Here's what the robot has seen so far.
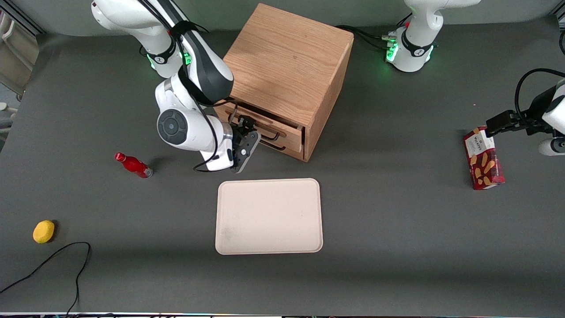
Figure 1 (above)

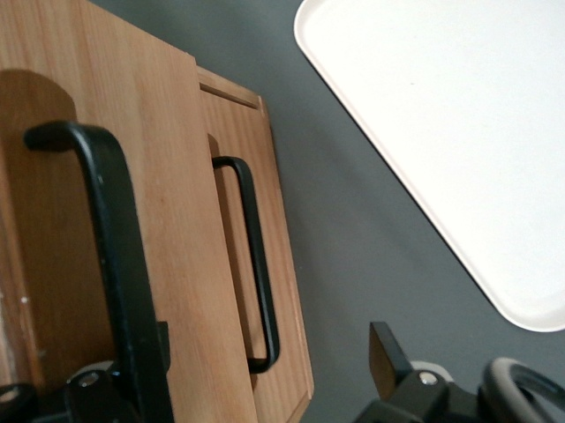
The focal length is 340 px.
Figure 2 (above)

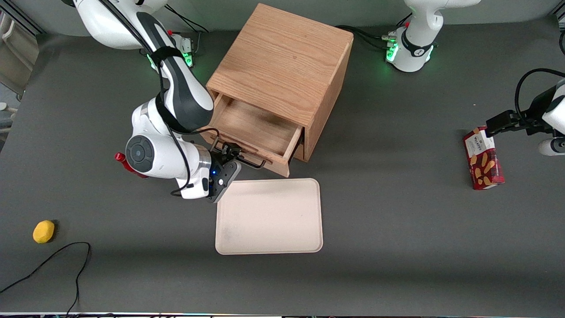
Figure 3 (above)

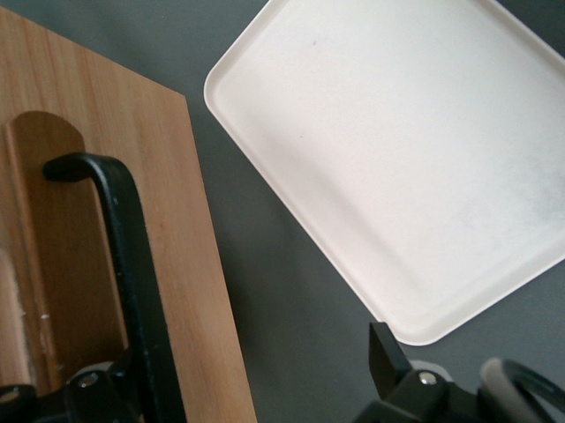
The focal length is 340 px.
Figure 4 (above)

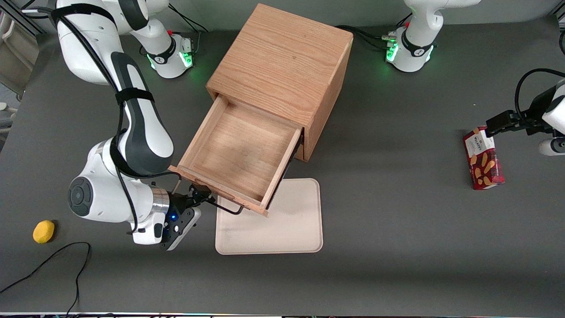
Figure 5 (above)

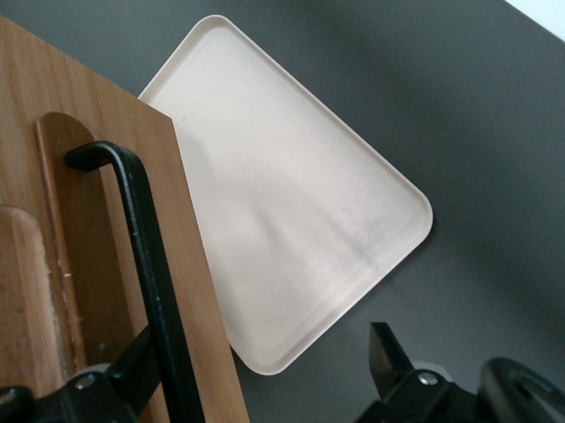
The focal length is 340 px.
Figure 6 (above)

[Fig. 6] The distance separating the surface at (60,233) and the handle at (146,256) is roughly 4.1 cm.
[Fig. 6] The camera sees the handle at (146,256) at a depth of 12.9 cm.
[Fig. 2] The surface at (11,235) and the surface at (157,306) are 7.0 cm apart.
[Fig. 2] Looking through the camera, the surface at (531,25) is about 27.7 cm away.
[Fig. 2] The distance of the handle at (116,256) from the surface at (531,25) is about 34.8 cm.
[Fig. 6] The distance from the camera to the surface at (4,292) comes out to 12.4 cm.
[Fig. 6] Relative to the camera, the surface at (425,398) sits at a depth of 8.7 cm.
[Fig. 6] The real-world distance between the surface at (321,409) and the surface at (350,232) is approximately 19.6 cm.
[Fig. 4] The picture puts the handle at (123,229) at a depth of 12.1 cm.
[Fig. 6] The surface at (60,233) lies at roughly 13.8 cm from the camera.
